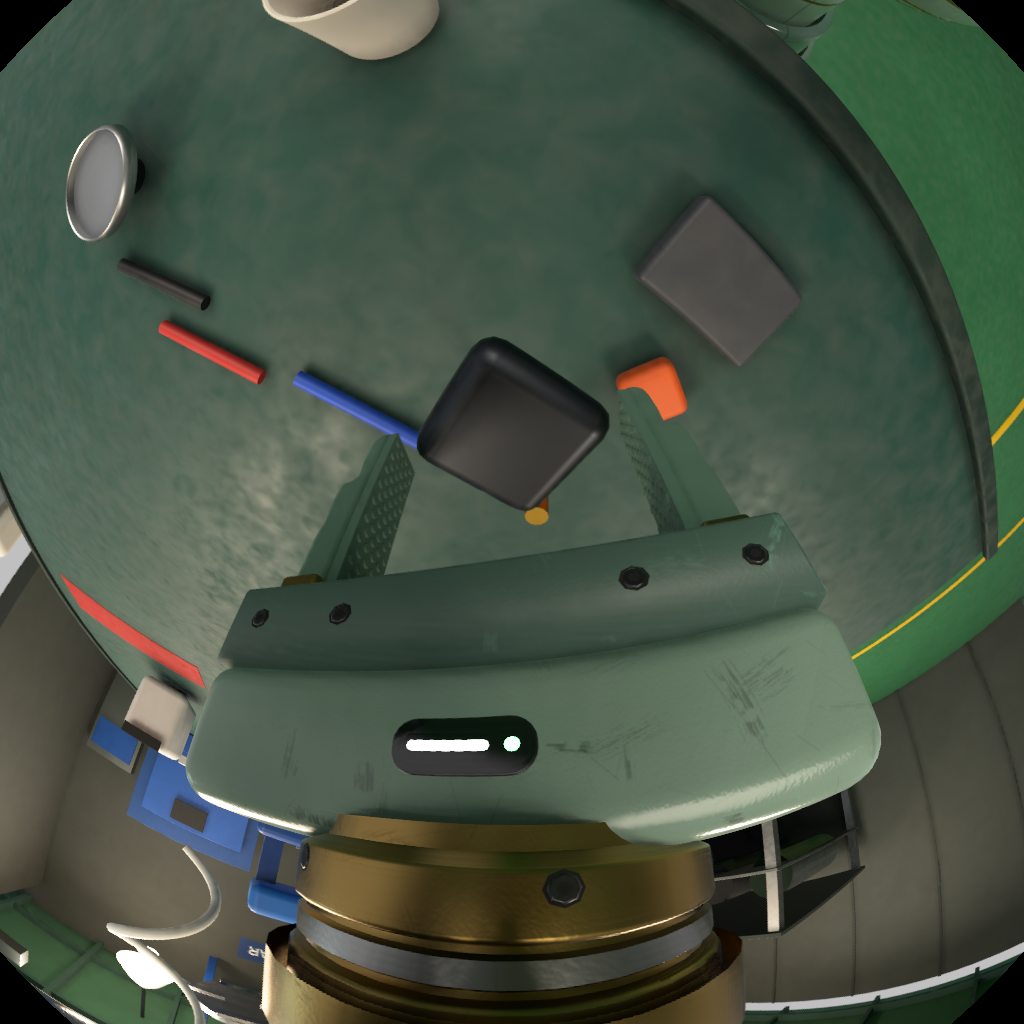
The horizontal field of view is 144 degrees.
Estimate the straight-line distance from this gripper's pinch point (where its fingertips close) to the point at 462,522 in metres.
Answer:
0.321

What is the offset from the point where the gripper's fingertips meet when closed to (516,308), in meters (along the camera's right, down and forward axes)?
(0.005, -0.134, 0.150)

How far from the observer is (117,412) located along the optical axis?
37.4 cm

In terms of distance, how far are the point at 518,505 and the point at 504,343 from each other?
0.213ft

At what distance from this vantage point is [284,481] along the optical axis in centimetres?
44.1

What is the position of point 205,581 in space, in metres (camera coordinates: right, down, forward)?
(-0.596, 0.135, 0.627)

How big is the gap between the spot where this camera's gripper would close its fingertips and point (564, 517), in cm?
30.5

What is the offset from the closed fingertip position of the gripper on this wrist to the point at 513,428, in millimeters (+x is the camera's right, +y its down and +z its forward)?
(1, 1, -11)

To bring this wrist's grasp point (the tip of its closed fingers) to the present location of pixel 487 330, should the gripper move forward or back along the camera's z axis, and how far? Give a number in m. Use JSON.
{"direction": "forward", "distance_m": 0.164}

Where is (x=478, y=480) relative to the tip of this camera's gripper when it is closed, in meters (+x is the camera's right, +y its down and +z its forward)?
(-0.012, 0.018, 0.005)

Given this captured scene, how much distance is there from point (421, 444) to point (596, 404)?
0.216ft

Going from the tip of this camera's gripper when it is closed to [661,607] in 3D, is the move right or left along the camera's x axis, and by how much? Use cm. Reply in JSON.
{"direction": "right", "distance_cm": 2.2}

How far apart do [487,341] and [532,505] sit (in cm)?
6.7

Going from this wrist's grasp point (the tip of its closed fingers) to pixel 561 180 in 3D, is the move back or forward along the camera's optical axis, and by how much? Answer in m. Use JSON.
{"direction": "forward", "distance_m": 0.076}

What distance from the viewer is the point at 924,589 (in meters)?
0.506

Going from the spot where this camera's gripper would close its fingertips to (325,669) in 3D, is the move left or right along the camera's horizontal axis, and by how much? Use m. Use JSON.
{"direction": "left", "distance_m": 0.030}

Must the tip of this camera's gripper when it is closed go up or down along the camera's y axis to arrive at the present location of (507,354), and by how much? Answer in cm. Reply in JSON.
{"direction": "up", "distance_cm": 2.1}

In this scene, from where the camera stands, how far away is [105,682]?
3184mm

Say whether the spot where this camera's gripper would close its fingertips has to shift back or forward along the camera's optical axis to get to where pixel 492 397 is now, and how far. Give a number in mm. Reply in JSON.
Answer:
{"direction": "back", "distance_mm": 19}

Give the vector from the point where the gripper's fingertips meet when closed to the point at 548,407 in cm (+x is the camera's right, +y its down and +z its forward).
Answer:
(1.3, -0.5, -1.8)
